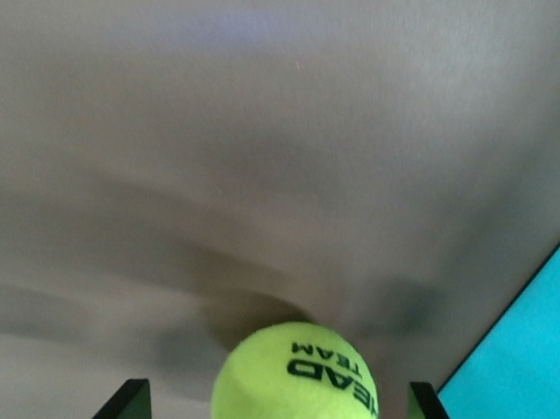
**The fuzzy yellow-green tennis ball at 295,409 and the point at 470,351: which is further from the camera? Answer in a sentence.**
Seen from the camera, of the fuzzy yellow-green tennis ball at 295,409 and the point at 470,351 the further one is the point at 470,351.

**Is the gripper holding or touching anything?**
Nothing that can be clearly seen

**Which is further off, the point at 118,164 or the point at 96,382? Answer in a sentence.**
In this photo, of the point at 118,164 and the point at 96,382, the more distant one is the point at 96,382.

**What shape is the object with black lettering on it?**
It is round, like a sphere.

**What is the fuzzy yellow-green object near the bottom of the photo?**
It is a tennis ball.

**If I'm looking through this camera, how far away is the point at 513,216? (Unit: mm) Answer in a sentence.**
The camera is separated from the point at 513,216 by 161 mm.

